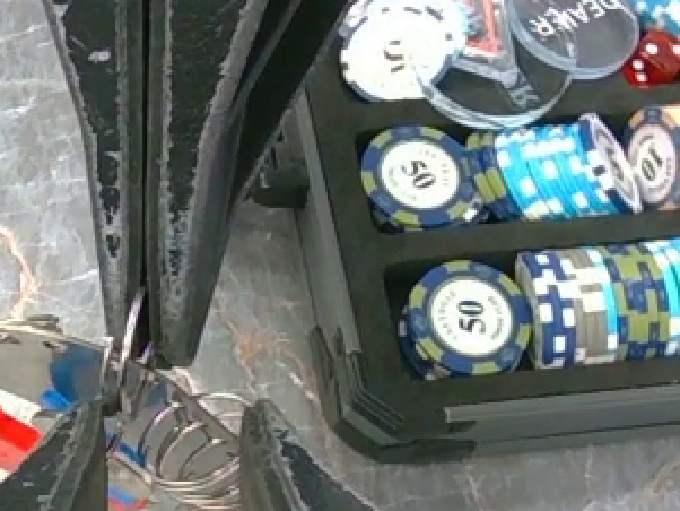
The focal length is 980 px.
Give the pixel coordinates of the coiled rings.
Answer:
(197, 448)

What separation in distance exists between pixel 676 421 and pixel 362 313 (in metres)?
0.117

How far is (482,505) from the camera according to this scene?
13.87 inches

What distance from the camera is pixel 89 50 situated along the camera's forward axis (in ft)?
0.410

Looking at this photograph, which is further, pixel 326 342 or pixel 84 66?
pixel 326 342

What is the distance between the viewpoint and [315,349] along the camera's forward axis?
0.343 meters

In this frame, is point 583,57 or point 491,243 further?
point 583,57

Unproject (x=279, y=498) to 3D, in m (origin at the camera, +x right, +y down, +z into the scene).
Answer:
(-0.007, 0.026, 0.102)

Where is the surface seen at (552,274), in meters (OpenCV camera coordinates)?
(0.065, 0.006, 0.319)

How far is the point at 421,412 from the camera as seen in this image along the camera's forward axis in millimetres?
305

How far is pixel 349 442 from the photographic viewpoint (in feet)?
1.069

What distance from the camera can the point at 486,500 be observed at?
353 mm

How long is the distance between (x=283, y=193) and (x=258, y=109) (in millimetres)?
175

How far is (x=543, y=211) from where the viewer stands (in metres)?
0.347

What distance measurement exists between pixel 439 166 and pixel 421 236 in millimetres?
28

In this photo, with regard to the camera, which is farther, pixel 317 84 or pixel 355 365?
pixel 317 84

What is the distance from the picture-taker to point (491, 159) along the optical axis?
0.348m

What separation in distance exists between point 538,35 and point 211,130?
0.263 meters
